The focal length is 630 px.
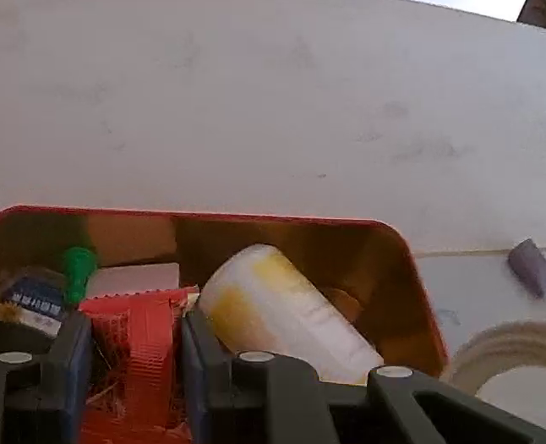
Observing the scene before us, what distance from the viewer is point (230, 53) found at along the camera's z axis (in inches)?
17.67

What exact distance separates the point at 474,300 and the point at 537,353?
19.5 centimetres

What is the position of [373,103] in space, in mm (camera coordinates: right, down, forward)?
(75, -84, 454)

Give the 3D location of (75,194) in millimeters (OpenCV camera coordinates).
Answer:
(-105, -14, 327)

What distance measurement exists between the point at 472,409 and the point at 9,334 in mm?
202

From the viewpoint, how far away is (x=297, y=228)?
277 millimetres

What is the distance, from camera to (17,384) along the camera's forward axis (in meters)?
0.10

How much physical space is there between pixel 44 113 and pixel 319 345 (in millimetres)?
225

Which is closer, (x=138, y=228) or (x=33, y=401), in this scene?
(x=33, y=401)

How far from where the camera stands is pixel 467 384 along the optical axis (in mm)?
158

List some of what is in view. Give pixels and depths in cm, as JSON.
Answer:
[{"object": "pale desk", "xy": [141, 87], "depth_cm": 40.0}, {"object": "red crinkled foil packet", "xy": [141, 387], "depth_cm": 14.0}, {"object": "open red metal tin", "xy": [411, 284], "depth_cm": 27.3}]

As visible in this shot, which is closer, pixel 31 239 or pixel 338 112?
pixel 31 239

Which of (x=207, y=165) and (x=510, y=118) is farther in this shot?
(x=510, y=118)

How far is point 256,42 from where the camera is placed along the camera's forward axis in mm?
468

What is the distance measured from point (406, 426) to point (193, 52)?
15.43 inches

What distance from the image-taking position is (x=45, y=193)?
1.060 feet

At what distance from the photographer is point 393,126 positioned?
445 millimetres

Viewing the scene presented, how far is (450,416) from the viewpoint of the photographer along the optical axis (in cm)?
8.9
